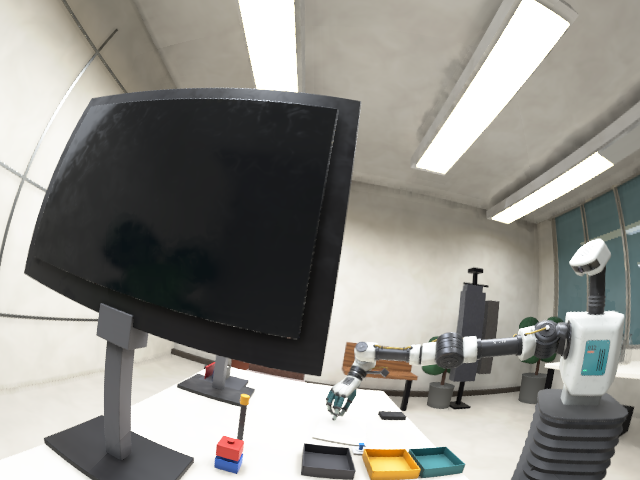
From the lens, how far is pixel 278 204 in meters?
0.40

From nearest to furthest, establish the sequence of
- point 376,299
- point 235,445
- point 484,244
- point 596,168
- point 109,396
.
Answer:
point 109,396
point 235,445
point 596,168
point 376,299
point 484,244

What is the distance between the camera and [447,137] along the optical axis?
7.445 feet

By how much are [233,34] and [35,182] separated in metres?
1.97

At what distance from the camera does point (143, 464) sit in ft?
1.02

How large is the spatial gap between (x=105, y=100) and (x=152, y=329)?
0.58 metres

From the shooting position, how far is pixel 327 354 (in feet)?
11.76

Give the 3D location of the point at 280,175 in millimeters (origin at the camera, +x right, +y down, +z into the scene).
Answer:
(-61, -100, 413)

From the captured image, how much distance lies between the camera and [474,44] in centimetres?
151.3

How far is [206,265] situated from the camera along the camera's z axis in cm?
37.5

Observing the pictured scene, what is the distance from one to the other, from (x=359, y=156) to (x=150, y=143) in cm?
336.8

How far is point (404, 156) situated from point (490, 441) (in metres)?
3.44

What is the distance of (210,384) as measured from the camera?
2.944ft

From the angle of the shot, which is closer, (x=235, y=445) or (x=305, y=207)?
(x=305, y=207)

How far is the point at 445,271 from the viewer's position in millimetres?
3927

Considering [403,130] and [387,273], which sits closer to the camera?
[403,130]

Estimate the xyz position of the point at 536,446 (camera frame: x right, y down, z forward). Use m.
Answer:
(0.633, 0.603, 0.447)

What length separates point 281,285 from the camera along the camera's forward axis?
372 mm

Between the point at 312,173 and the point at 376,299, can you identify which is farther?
the point at 376,299

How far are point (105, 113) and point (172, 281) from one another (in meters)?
0.46

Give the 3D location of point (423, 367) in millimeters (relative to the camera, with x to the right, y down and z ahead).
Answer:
(1337, 1647, 3084)

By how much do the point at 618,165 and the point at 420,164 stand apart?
294.8cm

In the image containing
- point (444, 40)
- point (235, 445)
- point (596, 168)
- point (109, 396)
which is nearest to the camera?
point (109, 396)
